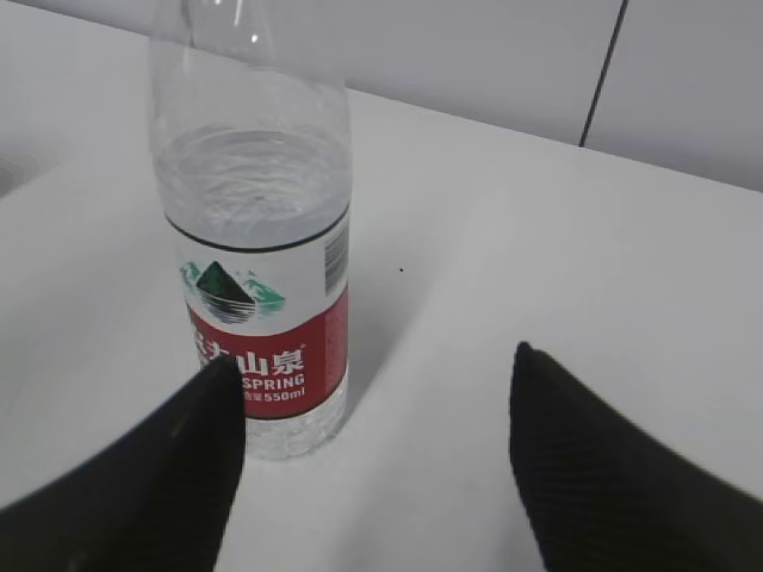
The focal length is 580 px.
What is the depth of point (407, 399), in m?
0.290
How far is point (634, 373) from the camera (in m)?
0.308
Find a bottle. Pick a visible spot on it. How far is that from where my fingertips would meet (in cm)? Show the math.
Where the fingertips would meet: at (378, 386), depth ≈ 12.1 cm
Bottle: at (256, 238), depth ≈ 17.6 cm
Forward = object depth − fingertip depth = 17.6 − 12.1 = 5.5 cm
Right of the fingertips ≈ -3.7 cm
Down from the fingertips ≈ -3.3 cm
Distance = √(forward² + right² + down²) = √(5.5² + (-3.7)² + (-3.3)²) = 7.4 cm
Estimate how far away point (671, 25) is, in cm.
43.1
